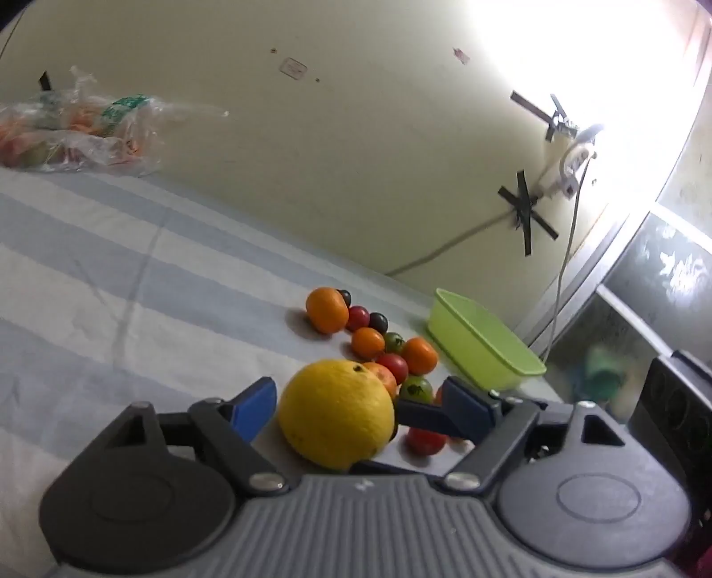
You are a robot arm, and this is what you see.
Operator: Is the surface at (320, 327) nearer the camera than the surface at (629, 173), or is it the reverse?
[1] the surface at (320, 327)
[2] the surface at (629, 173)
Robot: [1]
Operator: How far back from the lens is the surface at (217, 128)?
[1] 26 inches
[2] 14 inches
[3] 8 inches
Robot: [2]
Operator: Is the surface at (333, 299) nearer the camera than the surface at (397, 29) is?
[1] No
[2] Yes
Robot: [2]
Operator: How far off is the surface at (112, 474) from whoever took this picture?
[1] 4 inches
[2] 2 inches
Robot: [2]
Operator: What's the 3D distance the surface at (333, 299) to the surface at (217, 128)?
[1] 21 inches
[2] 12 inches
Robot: [2]
